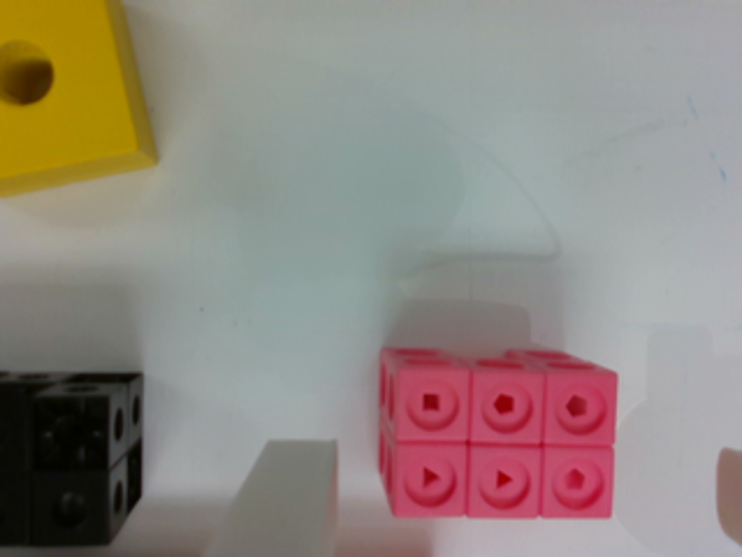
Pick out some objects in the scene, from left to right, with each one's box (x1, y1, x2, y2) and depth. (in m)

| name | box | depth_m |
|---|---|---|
| yellow block with hole | [0, 0, 158, 195] | 0.184 |
| black cube block | [0, 471, 30, 545] | 0.178 |
| black cube block | [0, 371, 70, 471] | 0.183 |
| black cube block | [32, 457, 128, 545] | 0.182 |
| black cube block | [35, 383, 128, 471] | 0.180 |
| black cube block | [70, 374, 144, 448] | 0.204 |
| black cube block | [128, 441, 144, 513] | 0.207 |
| pink cube block | [378, 425, 394, 499] | 0.201 |
| pink cube block | [380, 348, 471, 441] | 0.186 |
| pink cube block | [383, 434, 468, 518] | 0.185 |
| pink cube block | [468, 446, 543, 518] | 0.189 |
| pink cube block | [468, 360, 545, 446] | 0.188 |
| pink cube block | [505, 348, 582, 364] | 0.213 |
| pink cube block | [540, 448, 614, 518] | 0.191 |
| pink cube block | [543, 362, 617, 446] | 0.190 |

